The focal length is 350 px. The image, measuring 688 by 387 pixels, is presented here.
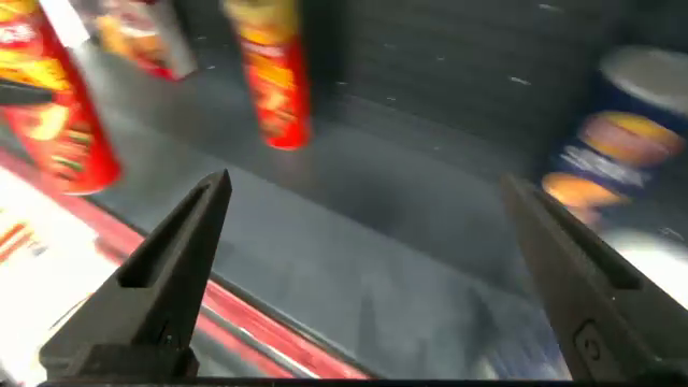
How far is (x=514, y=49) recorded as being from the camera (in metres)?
0.392

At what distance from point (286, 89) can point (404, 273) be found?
258mm

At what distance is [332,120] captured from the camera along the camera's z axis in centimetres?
51.9

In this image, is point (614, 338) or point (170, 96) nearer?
point (614, 338)

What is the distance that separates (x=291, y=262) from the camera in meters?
0.388

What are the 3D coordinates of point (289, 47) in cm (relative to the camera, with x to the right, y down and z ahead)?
(-6.0, -16.4, 39.5)

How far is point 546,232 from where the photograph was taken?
0.311ft

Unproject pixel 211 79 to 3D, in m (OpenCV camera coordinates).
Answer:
(-0.220, -0.191, 0.585)

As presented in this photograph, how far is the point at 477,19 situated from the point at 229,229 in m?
0.369

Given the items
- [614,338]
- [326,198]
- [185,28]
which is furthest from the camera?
[185,28]

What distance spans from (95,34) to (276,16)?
1.714 feet

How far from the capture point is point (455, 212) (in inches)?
16.69

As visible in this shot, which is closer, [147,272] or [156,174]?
[147,272]

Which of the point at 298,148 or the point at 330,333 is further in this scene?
the point at 298,148

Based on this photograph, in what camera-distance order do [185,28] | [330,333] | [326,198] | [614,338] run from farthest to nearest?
[185,28] → [326,198] → [330,333] → [614,338]

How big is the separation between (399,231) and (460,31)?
0.242 meters

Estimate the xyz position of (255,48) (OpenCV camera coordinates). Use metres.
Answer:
(-0.098, -0.161, 0.392)

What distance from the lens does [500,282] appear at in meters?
0.371

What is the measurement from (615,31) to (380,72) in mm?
259

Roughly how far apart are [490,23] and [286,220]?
0.320 m

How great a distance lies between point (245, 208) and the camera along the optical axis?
43.1 cm

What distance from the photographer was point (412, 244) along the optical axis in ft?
1.309

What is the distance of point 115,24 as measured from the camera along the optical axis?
0.573m
